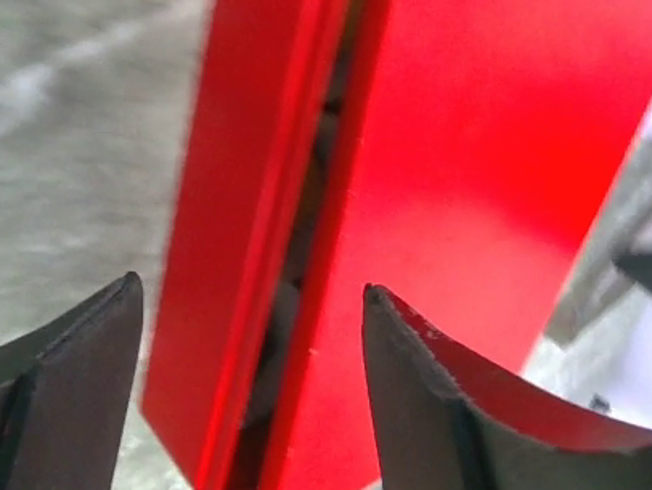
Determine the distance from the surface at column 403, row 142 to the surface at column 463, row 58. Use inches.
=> 1.3 in
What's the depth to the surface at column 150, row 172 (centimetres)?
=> 23.5 cm
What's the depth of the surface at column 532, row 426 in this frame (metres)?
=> 0.071 m
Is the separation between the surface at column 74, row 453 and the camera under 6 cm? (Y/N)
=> N
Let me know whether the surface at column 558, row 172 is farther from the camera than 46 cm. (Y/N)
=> N
